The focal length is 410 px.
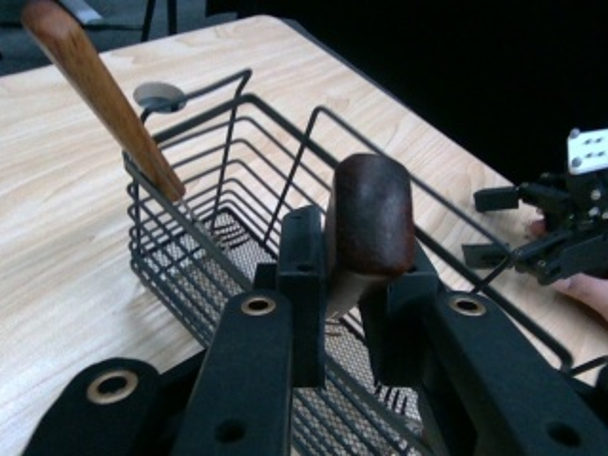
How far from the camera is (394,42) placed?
1170mm

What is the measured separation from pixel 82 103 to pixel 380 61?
1042mm

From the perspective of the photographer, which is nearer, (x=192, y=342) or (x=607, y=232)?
(x=192, y=342)

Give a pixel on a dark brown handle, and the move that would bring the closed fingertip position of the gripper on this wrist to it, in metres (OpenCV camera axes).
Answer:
[371,223], offset (0.003, -0.008, -0.044)

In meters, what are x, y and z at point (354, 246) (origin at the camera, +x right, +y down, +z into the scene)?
(0.008, 0.003, 0.070)

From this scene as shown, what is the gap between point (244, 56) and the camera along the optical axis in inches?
18.94

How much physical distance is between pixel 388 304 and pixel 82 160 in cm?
31.8

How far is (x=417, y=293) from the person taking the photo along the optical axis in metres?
0.08

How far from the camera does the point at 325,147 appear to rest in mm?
421

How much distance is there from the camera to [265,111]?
22.0cm

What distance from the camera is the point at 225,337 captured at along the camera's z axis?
0.213 ft

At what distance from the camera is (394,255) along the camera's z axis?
0.227 feet

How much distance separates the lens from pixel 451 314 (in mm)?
71

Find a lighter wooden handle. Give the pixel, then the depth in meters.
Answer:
(97, 90), 0.118 meters

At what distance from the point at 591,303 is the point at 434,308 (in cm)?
35.7

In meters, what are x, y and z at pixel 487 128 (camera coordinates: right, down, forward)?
(0.463, -0.252, 1.042)

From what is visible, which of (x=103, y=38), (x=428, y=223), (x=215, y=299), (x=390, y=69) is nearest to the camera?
(x=215, y=299)

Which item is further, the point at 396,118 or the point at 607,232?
the point at 396,118

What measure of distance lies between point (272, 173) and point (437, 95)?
893 mm
